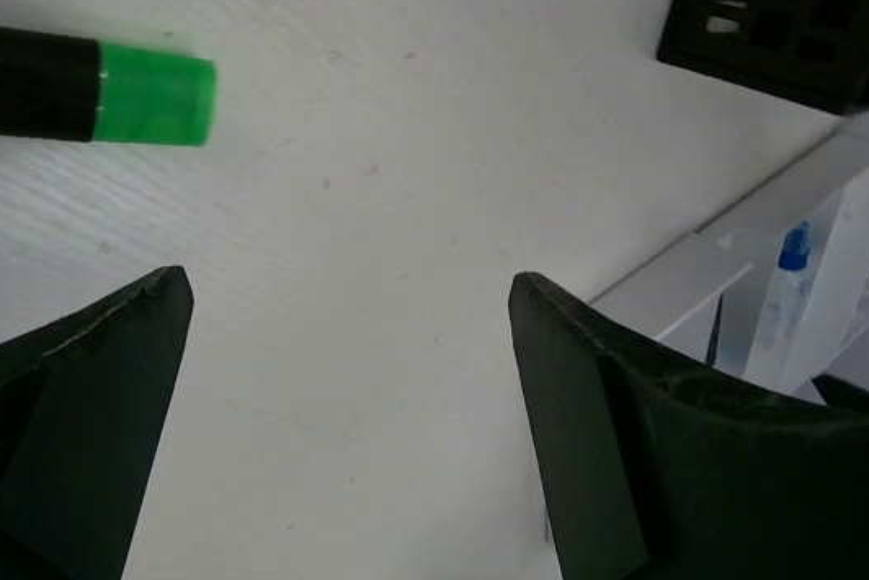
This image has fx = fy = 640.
Tell me if the tool tip is pointed at the green marker at pixel (40, 92) with no more than 2 inches of miss. True or false?

false

What is the distance between the camera and the green marker at pixel (40, 92)?

About 6 inches from the camera.

